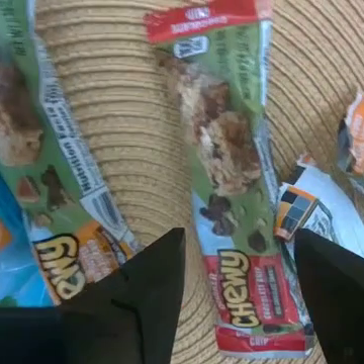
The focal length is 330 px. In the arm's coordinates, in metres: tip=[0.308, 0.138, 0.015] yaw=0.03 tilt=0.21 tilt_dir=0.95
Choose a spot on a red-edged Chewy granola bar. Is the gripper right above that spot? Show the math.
Red-edged Chewy granola bar: at (228, 173)
Where the gripper would land: (236, 233)
Gap right in the image ≈ -0.003 m
Gap up in the image ≈ 0.021 m
Image right, in the arm's axes = (cos(yaw), sin(yaw)) = (cos(0.03), sin(0.03)) = (1.000, 0.030)
Image up, in the arm's axes = (-sin(yaw), cos(yaw)) = (-0.030, 1.000)
Move = gap right × image right + gap up × image up = -0.003 × (1.000, 0.030) + 0.021 × (-0.030, 1.000) = (-0.004, 0.021) m
Goal = tip + move = (0.308, 0.138) + (-0.004, 0.021) = (0.304, 0.159) m
Length of the move = √((-0.004)² + 0.021²) = 0.021 m
Lined up (within 0.02 m)? 0.021 ≥ 0.02, so no
